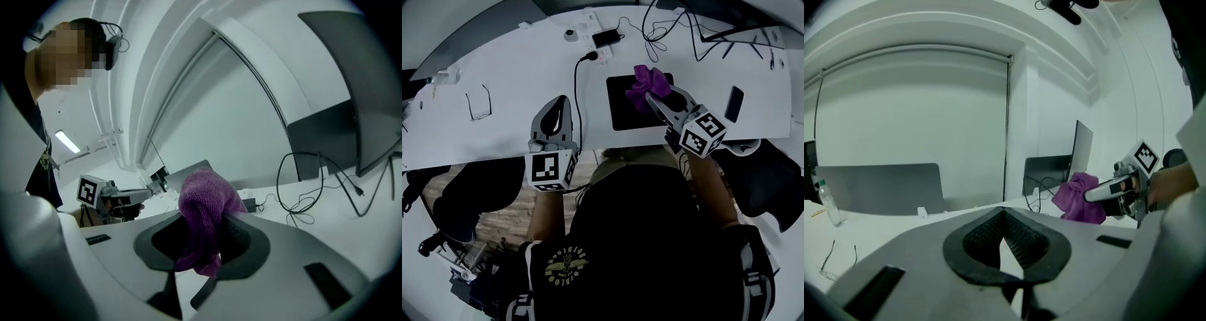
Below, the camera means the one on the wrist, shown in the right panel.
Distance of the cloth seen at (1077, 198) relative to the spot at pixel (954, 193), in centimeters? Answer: Close to 71.7 centimeters.
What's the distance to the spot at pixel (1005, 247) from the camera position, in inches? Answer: I'd say 11.6 inches.
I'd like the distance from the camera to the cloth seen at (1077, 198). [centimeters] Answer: About 20.2 centimeters from the camera.
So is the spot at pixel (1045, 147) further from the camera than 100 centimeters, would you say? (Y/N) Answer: N
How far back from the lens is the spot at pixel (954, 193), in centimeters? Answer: Close to 68.2 centimeters.
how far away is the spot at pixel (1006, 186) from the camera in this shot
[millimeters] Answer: Estimated at 855 millimeters.
